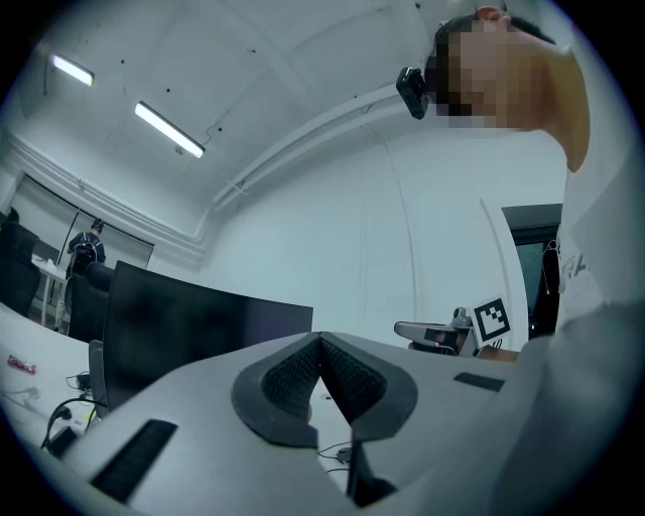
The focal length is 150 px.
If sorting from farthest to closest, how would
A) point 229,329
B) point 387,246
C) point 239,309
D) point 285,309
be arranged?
point 387,246 → point 285,309 → point 239,309 → point 229,329

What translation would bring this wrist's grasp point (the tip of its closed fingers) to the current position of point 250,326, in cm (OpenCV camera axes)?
(-19.8, 12.9, 25.8)

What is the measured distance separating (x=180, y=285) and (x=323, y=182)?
158.8 cm

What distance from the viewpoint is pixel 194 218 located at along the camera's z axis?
2.423m

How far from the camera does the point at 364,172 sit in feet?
4.165

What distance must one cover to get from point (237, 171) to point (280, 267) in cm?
226.0

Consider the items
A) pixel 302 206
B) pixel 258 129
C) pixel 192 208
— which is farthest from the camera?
pixel 192 208

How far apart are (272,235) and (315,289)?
920 mm

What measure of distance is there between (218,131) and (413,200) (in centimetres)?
281.7

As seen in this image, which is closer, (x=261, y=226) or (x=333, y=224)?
(x=333, y=224)

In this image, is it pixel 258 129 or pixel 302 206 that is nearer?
pixel 302 206

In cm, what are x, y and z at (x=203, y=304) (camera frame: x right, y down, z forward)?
(-25.8, 10.2, 27.7)

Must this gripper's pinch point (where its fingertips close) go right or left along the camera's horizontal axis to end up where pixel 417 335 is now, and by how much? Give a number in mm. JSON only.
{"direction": "right", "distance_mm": 149}

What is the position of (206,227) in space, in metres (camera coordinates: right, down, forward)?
(-2.269, -0.616, 2.559)

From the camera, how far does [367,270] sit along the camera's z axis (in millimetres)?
956

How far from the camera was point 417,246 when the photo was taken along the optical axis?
826mm

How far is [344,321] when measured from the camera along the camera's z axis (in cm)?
92.2

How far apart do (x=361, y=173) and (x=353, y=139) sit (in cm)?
72.8

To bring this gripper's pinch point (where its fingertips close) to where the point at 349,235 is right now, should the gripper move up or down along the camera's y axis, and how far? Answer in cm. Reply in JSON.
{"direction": "up", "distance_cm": 22.7}

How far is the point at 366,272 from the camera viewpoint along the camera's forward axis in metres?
0.957

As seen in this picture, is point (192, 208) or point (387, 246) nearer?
point (387, 246)

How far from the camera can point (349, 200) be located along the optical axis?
1250 mm

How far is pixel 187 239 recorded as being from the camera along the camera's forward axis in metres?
2.264

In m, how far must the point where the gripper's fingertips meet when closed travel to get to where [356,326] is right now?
0.868

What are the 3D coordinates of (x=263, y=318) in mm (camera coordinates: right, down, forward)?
(-167, 176, 409)

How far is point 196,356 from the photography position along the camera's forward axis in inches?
9.33

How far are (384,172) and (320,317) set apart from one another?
1.279 m
